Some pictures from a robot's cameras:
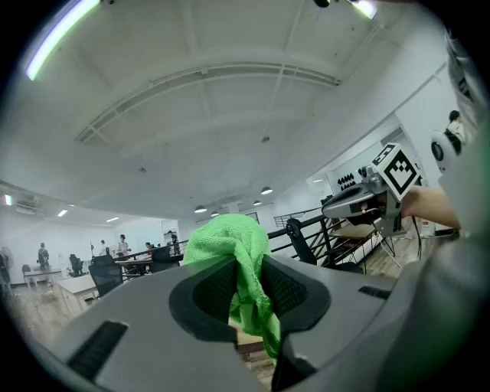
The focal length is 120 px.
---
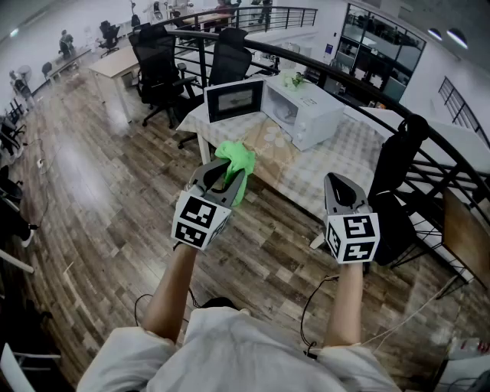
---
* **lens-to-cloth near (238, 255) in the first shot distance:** 0.10 m
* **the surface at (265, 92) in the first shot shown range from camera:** 2.03 m
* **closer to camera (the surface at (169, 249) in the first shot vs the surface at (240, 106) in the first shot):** the surface at (169, 249) in the first shot
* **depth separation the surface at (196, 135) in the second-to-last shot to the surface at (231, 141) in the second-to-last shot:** 0.49 m
